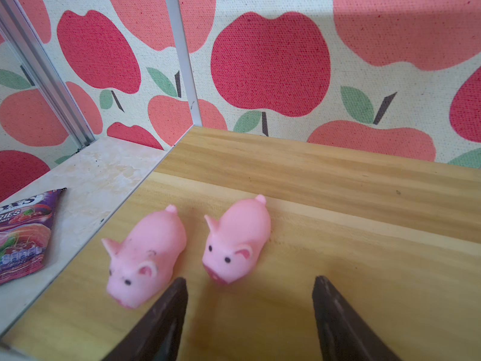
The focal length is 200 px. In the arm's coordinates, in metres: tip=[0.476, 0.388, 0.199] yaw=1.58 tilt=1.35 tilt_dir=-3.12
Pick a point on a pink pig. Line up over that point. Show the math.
Pink pig: pixel (143, 258)
Where the gripper would land: (248, 303)
Offset right in the picture ≈ -0.051 m
Offset up in the picture ≈ 0.010 m
Picture right, in the arm's axes = (cos(yaw), sin(yaw)) = (cos(1.58), sin(1.58)) = (-0.009, 1.000)
Picture up, in the arm's axes = (-sin(yaw), cos(yaw)) = (-1.000, -0.009)
Move = offset right * picture right + offset up * picture up = -0.051 * (-0.009, 1.000) + 0.010 * (-1.000, -0.009) = (-0.010, -0.051) m
Target = tip + move = (0.476, 0.388) + (-0.010, -0.051) = (0.466, 0.337) m
Length of the move = sqrt((-0.010)^2 + (-0.051)^2) = 0.052 m
Already lined up (within 0.02 m)? 0.052 >= 0.02, so no
